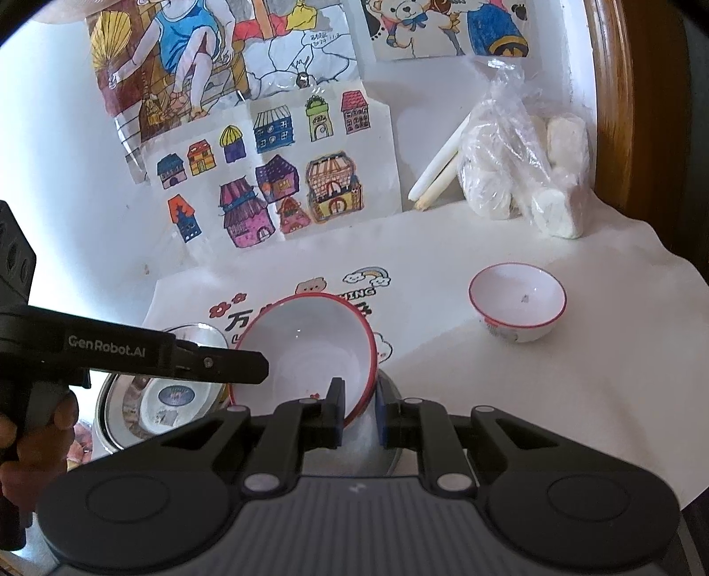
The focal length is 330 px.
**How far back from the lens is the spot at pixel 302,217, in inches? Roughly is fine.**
19 inches from the camera.

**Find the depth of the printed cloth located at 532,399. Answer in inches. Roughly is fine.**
Approximately 9 inches.

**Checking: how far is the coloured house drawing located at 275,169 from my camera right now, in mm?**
Roughly 431 millimetres.

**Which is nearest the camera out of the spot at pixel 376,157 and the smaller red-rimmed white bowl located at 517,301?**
That's the smaller red-rimmed white bowl located at 517,301.

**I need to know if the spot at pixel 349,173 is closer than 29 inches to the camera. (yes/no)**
yes

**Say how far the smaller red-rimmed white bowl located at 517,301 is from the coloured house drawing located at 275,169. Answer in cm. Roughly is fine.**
36 centimetres

